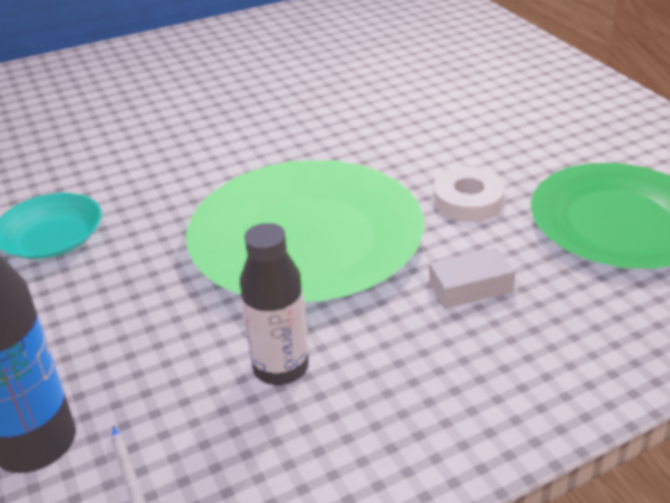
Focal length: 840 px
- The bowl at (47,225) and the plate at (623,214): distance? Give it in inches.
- 22.4 in
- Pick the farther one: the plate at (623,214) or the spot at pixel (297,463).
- the plate at (623,214)
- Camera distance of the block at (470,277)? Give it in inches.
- 28.4 in
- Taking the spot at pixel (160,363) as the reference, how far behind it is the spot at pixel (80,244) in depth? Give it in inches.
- 4.2 in
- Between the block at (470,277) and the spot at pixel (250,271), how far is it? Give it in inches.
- 8.2 in
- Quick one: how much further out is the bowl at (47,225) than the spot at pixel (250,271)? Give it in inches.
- 9.3 in
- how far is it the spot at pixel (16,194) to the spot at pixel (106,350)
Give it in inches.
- 11.0 in
